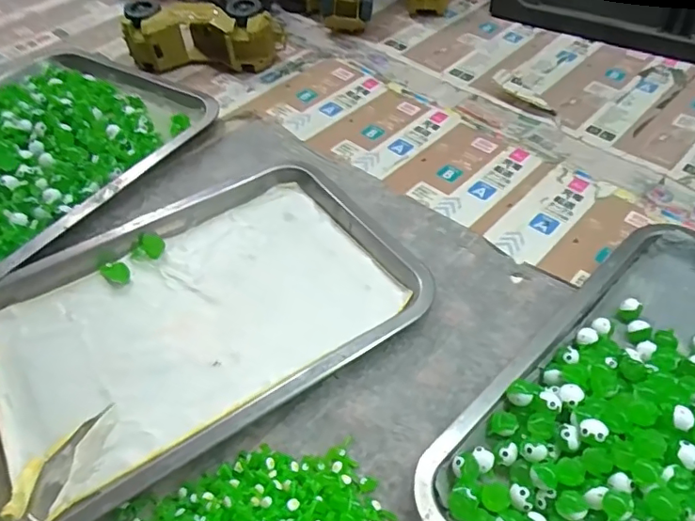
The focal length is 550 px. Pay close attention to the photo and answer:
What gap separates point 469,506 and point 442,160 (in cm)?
32.7

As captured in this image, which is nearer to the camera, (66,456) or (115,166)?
(66,456)

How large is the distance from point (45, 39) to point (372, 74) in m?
0.414

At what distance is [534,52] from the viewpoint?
2.078 ft

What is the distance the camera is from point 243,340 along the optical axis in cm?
39.1

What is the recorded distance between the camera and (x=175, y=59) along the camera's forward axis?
64.1 cm

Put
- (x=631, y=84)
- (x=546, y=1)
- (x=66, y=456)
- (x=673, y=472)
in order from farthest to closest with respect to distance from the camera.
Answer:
(x=546, y=1)
(x=631, y=84)
(x=66, y=456)
(x=673, y=472)

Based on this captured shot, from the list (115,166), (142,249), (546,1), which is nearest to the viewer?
(142,249)

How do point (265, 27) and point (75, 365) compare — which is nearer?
point (75, 365)

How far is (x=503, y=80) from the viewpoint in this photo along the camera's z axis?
1.872 feet

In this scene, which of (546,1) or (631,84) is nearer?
(631,84)

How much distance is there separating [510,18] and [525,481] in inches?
22.91

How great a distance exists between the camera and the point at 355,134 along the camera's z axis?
1.803 feet

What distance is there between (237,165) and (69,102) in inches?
7.11

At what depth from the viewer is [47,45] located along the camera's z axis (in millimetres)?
697

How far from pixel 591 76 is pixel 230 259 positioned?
1.445 ft

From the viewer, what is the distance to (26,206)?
0.471m

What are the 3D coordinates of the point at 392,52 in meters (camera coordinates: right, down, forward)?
(0.053, -0.240, 0.646)

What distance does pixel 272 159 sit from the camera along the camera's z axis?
20.40 inches

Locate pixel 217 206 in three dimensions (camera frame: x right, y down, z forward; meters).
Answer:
(-0.109, -0.045, 0.470)

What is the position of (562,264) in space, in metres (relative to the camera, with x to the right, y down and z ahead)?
(0.170, 0.004, 0.424)

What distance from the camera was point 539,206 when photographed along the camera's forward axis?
0.468 metres

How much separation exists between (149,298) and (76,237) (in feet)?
0.313
